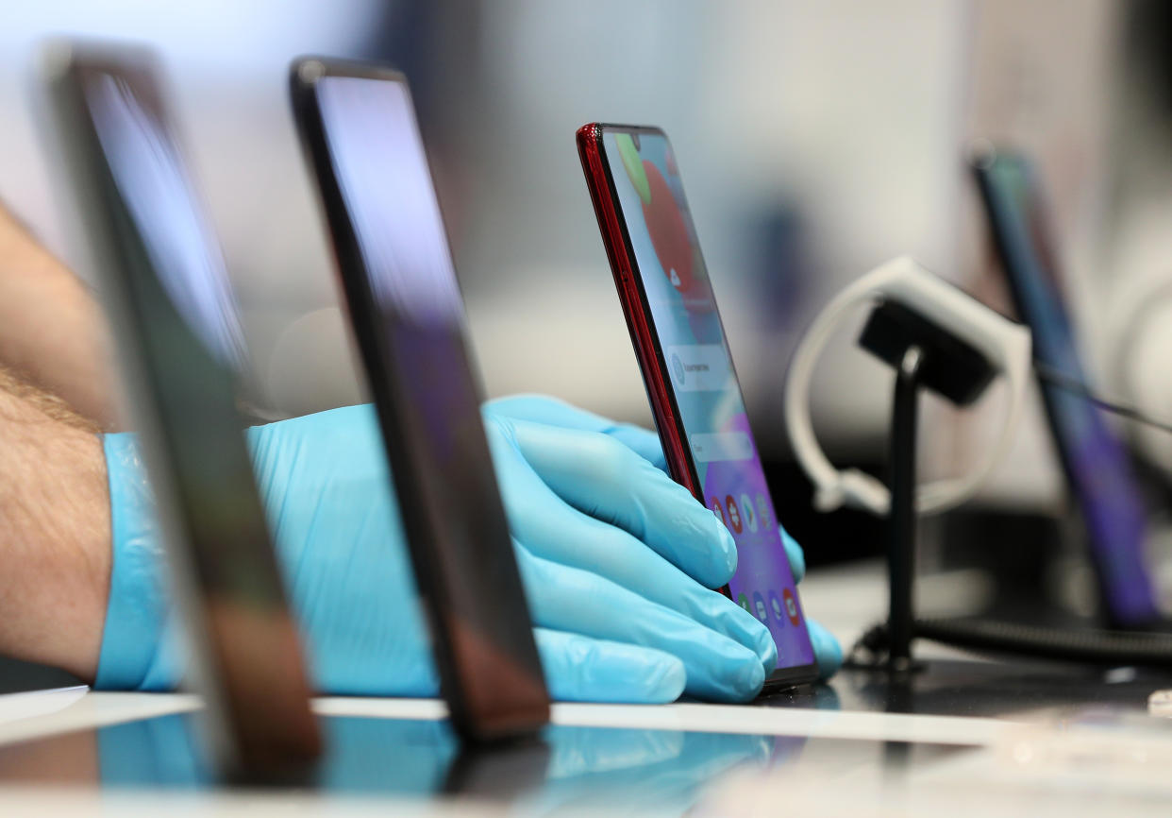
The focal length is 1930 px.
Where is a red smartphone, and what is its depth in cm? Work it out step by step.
Pixel: (691, 372)
Edge pixels: (611, 128), (798, 682)
Size in pixels = √((798 − 611)² + (682 − 128)²) = 585 px
True size ≈ 16.3 cm
Depth = focal length × true size ÷ size in pixels = 1930 × 16.3 ÷ 585 = 53.8 cm
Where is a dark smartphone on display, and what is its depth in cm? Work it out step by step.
Pixel: (187, 401)
Edge pixels: (98, 49), (275, 765)
Size in pixels = √((275 − 98)² + (765 − 49)²) = 738 px
True size ≈ 14.7 cm
Depth = focal length × true size ÷ size in pixels = 1930 × 14.7 ÷ 738 = 38.4 cm
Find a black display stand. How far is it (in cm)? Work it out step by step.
Pixel: (912, 376)
Edge pixels: (895, 672), (923, 319)
Size in pixels = √((923 − 895)² + (672 − 319)²) = 354 px
True size ≈ 11.8 cm
Depth = focal length × true size ÷ size in pixels = 1930 × 11.8 ÷ 354 = 64.3 cm
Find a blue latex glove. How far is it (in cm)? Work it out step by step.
Pixel: (381, 585)
Edge pixels: (114, 542), (765, 632)
Size in pixels = √((765 − 114)² + (632 − 542)²) = 657 px
True size ≈ 17.9 cm
Depth = focal length × true size ÷ size in pixels = 1930 × 17.9 ÷ 657 = 52.6 cm
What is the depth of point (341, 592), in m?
0.524
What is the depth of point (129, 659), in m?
0.547
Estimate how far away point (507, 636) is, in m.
0.424
